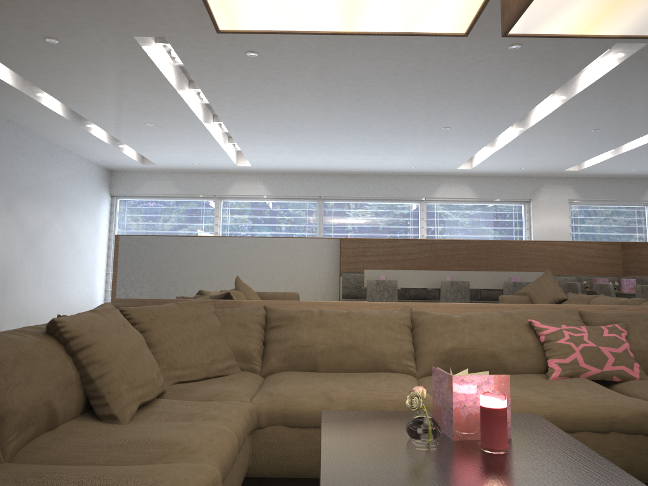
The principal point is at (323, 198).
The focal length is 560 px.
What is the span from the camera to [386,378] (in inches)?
90.5

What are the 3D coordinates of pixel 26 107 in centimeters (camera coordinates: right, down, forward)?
(-312, -95, 585)

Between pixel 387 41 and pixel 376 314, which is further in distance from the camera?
pixel 387 41

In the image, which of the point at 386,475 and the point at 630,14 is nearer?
the point at 386,475

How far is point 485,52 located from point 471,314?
239 cm

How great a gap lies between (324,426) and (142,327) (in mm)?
963

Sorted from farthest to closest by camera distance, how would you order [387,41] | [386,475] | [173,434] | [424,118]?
[424,118], [387,41], [173,434], [386,475]

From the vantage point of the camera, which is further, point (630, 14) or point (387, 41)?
point (387, 41)

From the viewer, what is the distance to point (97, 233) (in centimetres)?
892

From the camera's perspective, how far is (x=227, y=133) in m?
7.85

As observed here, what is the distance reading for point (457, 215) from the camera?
9.54 metres

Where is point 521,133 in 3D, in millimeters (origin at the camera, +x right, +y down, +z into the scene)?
(2337, -780, 6631)

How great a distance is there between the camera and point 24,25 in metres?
3.88

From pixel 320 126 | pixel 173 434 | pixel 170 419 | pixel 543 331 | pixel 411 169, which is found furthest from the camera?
pixel 411 169

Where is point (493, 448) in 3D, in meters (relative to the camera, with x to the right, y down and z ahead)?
(0.40, 0.58, 1.31)

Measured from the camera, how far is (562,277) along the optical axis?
9.32 feet

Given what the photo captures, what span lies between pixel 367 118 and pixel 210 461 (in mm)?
5006

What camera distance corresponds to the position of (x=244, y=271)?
2843mm

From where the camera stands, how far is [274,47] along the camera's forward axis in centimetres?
419

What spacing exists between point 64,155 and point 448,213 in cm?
605

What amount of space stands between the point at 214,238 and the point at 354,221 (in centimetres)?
675

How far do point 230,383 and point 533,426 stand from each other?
1.12 metres

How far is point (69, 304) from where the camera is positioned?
26.2 feet
